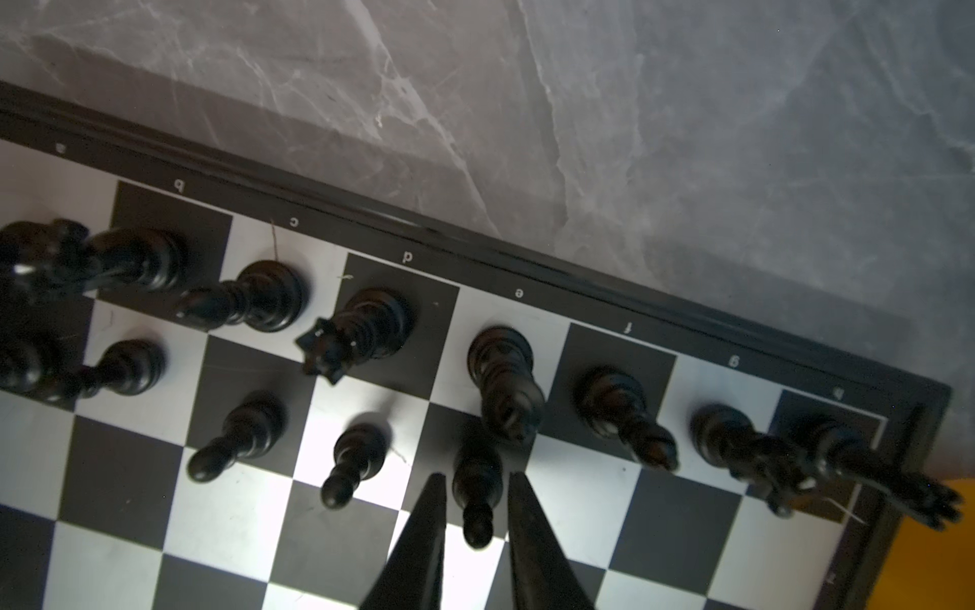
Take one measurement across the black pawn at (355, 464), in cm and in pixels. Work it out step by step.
Actual span ≈ 2.3 cm
Edges: (342, 507), (369, 424)
Span in the image = √((369 - 342)² + (507 - 424)²) = 87 px
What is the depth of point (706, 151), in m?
0.12
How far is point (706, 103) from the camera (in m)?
0.12
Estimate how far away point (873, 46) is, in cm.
11.8
